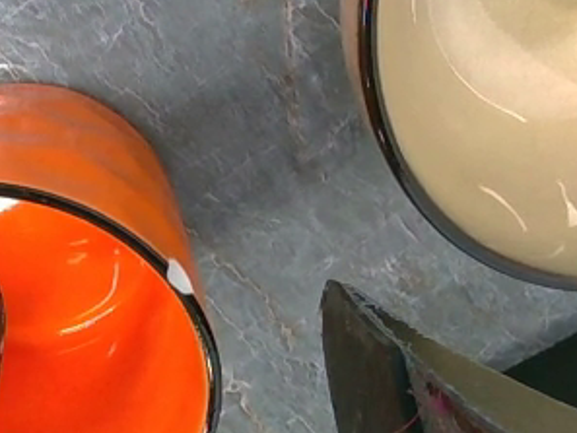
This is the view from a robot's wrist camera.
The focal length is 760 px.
How much more remote from the camera is the surface at x=138, y=381 than the surface at x=325, y=327? Estimated 4.0 centimeters.
Is the surface at x=506, y=18 more than 39 centimeters from where the picture was taken? No.
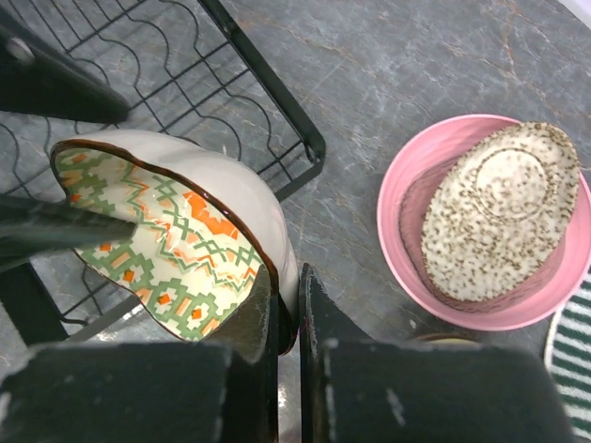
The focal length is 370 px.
How much more remote from the camera is the surface at x=584, y=160 than the surface at x=357, y=335? Estimated 28.7 centimeters.
Is the surface at x=230, y=252 more than 30 centimeters from where the picture was taken? No.
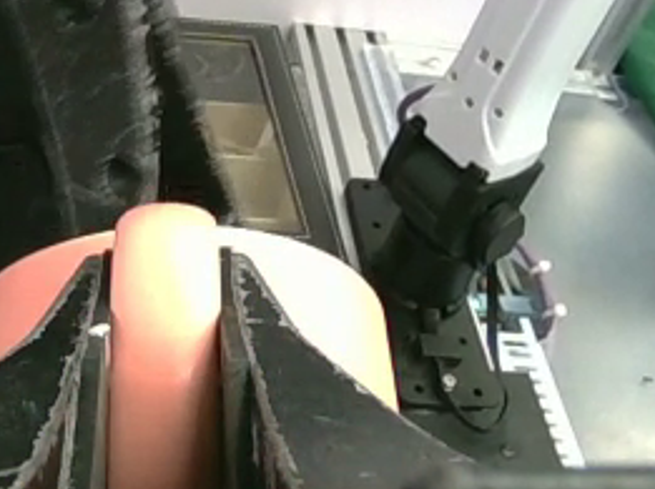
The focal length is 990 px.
How much more remote from the camera is the surface at x=598, y=139 than the surface at x=437, y=264? Estimated 25.9 centimeters.
Is the surface at x=249, y=164 more than 30 centimeters from where the picture was taken? Yes.
